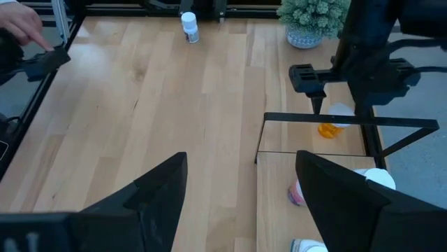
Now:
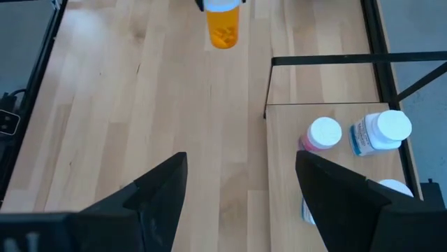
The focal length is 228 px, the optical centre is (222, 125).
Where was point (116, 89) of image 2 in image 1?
[112, 124]
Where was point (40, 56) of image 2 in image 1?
[40, 85]
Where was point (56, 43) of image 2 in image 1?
[58, 75]
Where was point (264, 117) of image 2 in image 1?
[255, 163]
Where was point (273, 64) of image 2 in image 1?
[265, 116]
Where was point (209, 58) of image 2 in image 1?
[206, 100]
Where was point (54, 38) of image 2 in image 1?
[57, 69]
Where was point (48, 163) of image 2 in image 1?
[30, 195]
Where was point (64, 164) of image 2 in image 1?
[47, 197]
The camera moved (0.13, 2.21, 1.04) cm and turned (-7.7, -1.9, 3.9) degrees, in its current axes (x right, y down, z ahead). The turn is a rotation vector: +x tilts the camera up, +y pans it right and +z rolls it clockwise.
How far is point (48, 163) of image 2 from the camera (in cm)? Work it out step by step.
Match in image 1: (30, 195)
Lens distortion: small
Corrected for the turn = (30, 195) rotated by (7.7, 1.9, -3.9) degrees = (53, 173)
Parallax in y = 173 - 163 = 10 px
Pixels from centre = 173 - 125 = 48 px
Depth = (focal length * move down - pixels from centre * move ahead) / parallax = (228 * 2.21 - 48 * 1.04) / 10 = (503.88 - 49.92) / 10 = 453.96 / 10 = 45.4 cm
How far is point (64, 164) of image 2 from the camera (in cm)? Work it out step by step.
Match in image 1: (47, 197)
Lens distortion: small
Corrected for the turn = (47, 197) rotated by (7.7, 1.9, -3.9) degrees = (68, 174)
Parallax in y = 174 - 164 = 10 px
Pixels from centre = 174 - 125 = 49 px
Depth = (focal length * move down - pixels from centre * move ahead) / parallax = (228 * 2.21 - 49 * 1.04) / 10 = (503.88 - 50.96) / 10 = 452.92 / 10 = 45.3 cm
